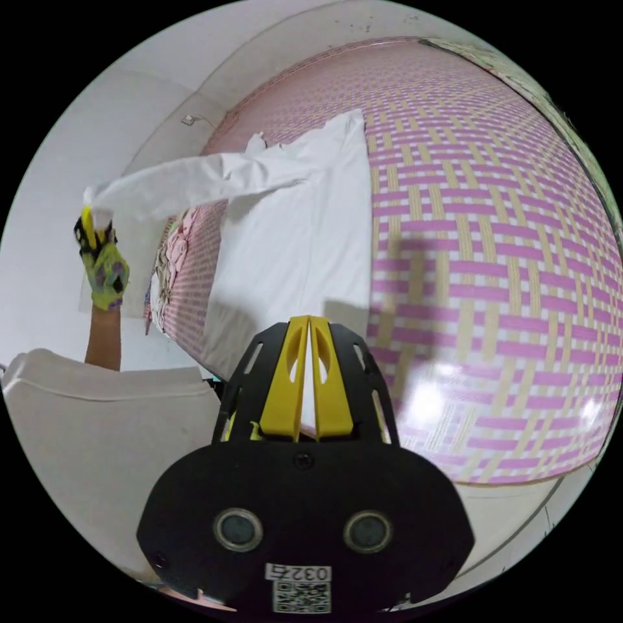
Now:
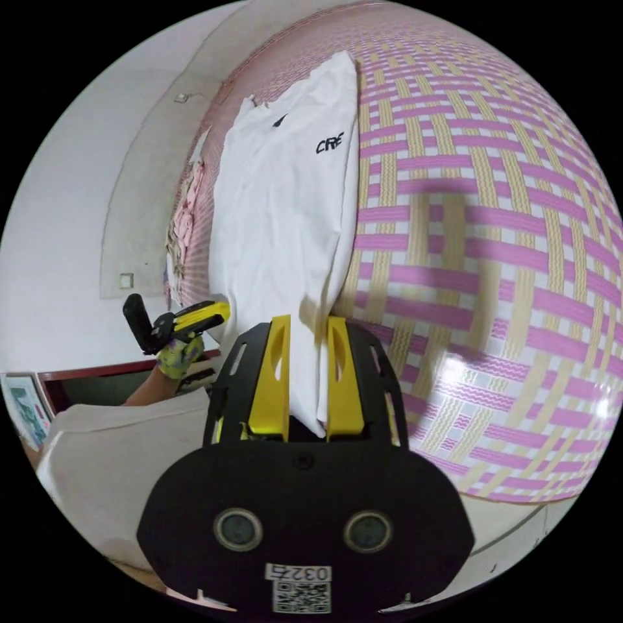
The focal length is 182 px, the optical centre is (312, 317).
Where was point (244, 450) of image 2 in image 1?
on the gripper
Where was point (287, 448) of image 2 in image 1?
on the gripper
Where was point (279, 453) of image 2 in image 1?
on the gripper
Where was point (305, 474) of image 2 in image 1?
on the gripper
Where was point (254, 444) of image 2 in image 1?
on the gripper
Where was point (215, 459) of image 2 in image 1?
on the gripper
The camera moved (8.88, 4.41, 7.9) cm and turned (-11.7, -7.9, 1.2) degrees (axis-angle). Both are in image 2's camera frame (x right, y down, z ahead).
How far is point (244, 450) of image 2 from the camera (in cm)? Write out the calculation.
Same point in image 1: it moves with the camera, so can't triangulate
Estimated depth ≈ 4.4 cm
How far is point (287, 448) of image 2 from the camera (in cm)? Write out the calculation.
Same point in image 1: it moves with the camera, so can't triangulate
Estimated depth ≈ 4.6 cm
